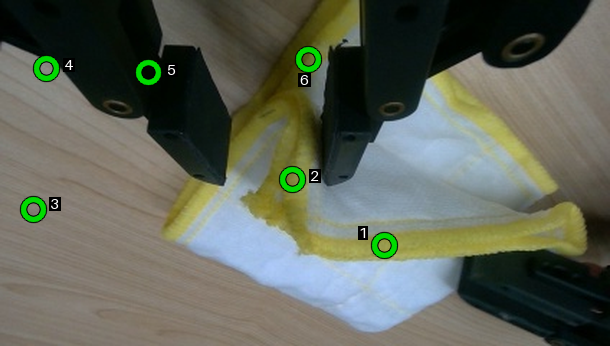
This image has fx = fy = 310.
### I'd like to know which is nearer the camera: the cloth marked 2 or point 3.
the cloth marked 2

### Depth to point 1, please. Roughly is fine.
9 cm

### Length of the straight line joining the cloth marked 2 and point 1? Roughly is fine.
3 cm

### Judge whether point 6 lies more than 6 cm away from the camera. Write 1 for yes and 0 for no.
1

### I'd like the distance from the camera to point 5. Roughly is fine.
7 cm

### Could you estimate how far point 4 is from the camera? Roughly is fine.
12 cm

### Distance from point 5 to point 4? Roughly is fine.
8 cm

